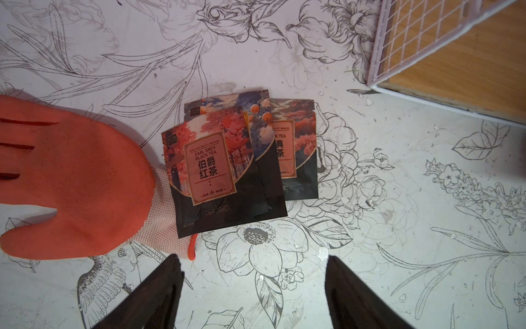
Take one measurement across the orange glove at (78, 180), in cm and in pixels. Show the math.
True span: about 11.4 cm
Edges: (78, 115), (78, 257)
Apparent span = 257 - 115 = 142 px
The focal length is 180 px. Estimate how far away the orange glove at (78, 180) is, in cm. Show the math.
Distance from the camera = focal length * true span / apparent span = 180 * 11.4 / 142 = 14.5 cm
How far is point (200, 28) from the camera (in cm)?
17.4
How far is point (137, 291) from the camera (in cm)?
7.0
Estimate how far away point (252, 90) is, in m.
0.175
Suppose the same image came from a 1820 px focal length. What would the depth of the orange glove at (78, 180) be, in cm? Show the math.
Distance from the camera = focal length * true span / apparent span = 1820 * 11.4 / 142 = 146.1 cm
